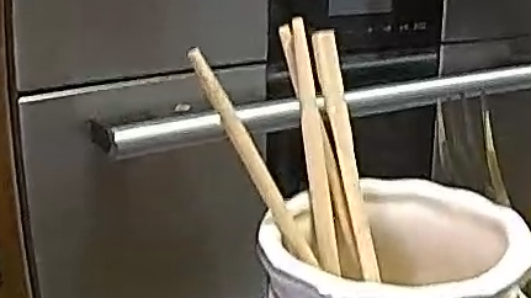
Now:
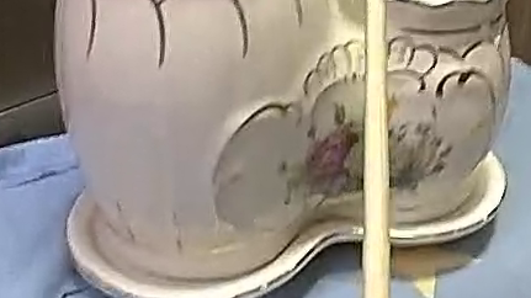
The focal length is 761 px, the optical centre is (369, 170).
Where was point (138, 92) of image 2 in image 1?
out of view
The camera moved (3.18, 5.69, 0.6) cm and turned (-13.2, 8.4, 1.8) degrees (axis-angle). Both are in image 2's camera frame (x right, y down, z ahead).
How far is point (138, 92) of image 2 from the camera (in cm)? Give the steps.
Same point in image 1: out of view, so can't triangulate
Estimated depth ≈ 21.6 cm
